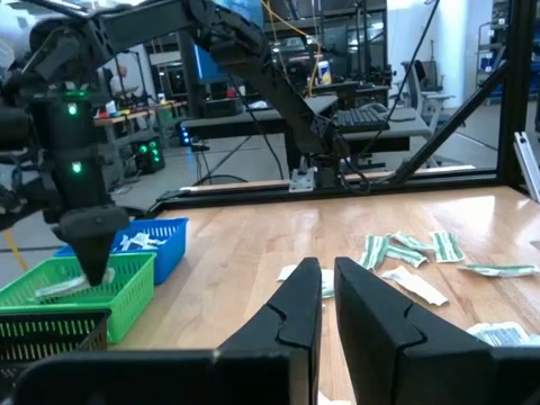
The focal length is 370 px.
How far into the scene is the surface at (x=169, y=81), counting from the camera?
400.4 centimetres.
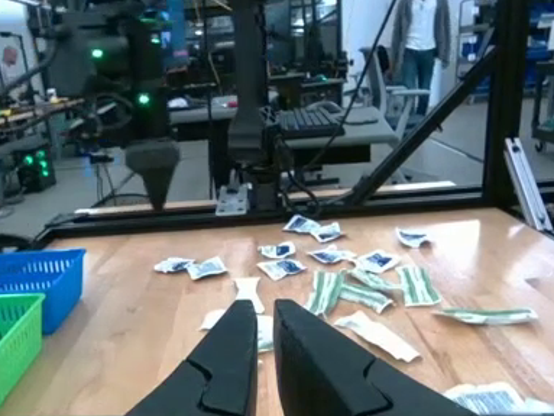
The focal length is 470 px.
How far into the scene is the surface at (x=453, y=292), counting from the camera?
51.4 centimetres.
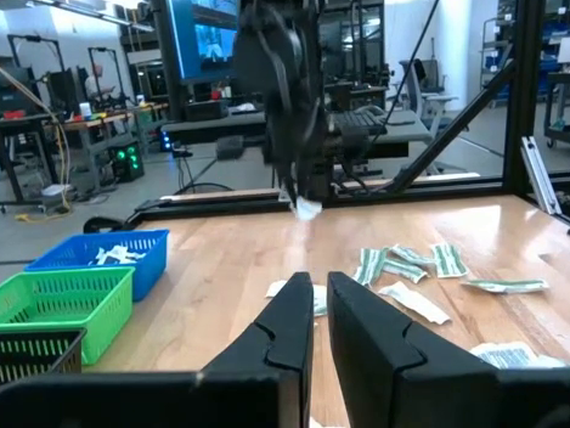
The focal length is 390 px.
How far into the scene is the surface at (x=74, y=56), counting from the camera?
419.8 centimetres.
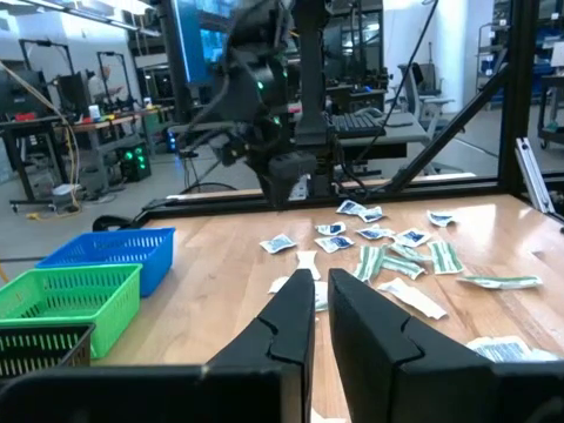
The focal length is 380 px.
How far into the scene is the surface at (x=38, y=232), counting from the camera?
286.5 centimetres.
